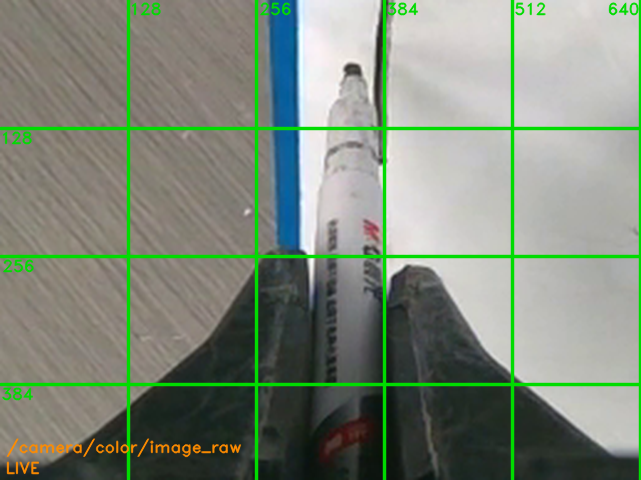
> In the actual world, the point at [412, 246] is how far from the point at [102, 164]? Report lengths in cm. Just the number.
17.6
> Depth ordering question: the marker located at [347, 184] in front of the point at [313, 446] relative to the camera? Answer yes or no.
No.
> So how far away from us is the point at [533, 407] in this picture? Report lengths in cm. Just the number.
9.4
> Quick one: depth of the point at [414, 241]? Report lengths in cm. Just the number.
23.2
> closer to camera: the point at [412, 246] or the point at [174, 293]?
point at [412, 246]
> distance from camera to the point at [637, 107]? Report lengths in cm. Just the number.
17.8
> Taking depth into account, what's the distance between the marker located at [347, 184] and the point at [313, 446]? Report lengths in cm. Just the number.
5.4
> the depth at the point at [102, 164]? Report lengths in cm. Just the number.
37.8
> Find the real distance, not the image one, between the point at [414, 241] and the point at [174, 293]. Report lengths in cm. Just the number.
15.6
